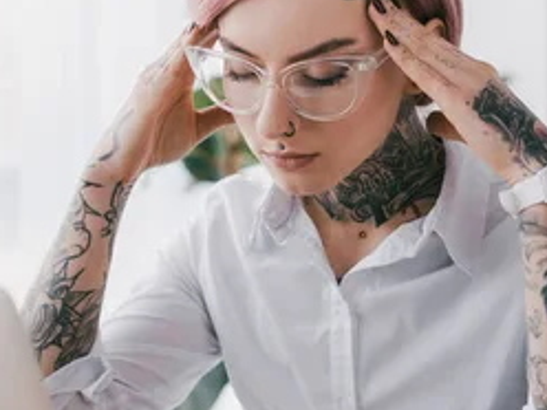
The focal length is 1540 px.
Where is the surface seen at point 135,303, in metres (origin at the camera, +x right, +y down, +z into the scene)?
(-0.16, 0.12, 1.80)

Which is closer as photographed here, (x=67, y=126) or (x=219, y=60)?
(x=219, y=60)

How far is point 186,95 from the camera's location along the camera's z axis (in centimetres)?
181

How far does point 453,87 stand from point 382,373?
0.34 metres

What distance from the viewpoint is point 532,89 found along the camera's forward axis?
349 centimetres

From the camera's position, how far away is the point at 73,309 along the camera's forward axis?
5.43 ft

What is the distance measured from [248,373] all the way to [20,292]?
187cm

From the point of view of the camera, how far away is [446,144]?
1.72 meters

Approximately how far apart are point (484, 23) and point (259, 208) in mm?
1892

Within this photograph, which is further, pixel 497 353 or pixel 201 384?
pixel 201 384

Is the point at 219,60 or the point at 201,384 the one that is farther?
the point at 201,384

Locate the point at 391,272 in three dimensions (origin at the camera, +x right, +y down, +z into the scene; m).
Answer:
(0.13, 0.07, 1.68)

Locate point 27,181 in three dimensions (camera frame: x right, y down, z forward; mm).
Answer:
(-567, -54, 3525)

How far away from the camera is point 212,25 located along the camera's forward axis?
1.59m

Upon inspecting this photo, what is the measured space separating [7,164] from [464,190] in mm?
2054

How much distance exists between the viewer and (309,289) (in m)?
1.72

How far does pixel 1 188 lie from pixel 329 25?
2.14 m

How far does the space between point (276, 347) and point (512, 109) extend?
0.41m

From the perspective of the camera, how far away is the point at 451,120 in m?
1.54

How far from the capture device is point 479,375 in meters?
1.65

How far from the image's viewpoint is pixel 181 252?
1820mm
